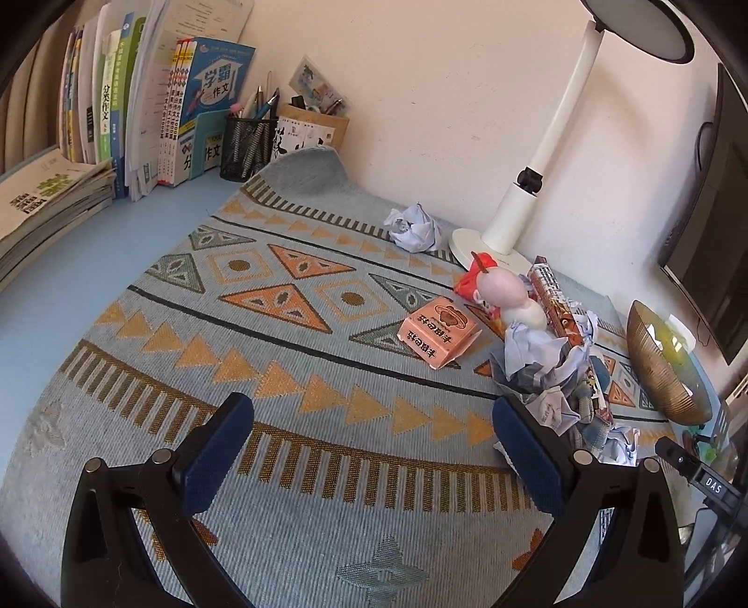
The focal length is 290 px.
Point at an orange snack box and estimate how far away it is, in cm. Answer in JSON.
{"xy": [438, 333], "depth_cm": 19.9}
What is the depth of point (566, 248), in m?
0.43
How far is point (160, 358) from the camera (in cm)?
13.7
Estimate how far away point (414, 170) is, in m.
0.40
